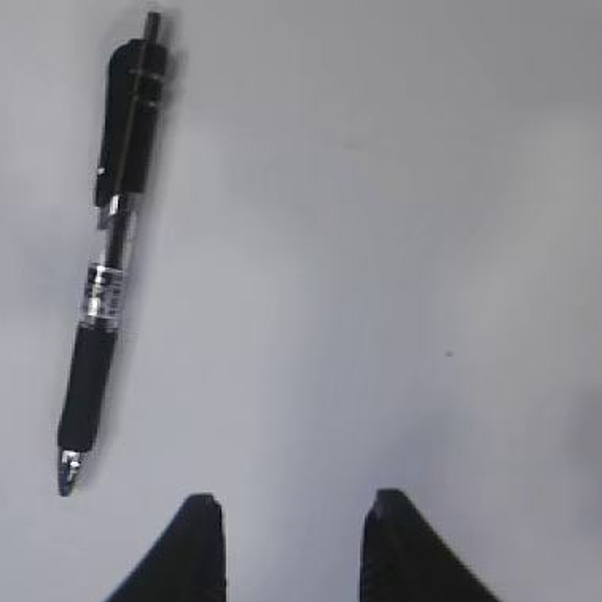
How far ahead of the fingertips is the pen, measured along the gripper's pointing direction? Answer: 0.142 meters
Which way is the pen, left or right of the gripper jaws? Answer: left
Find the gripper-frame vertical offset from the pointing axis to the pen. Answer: up by 0.055 meters
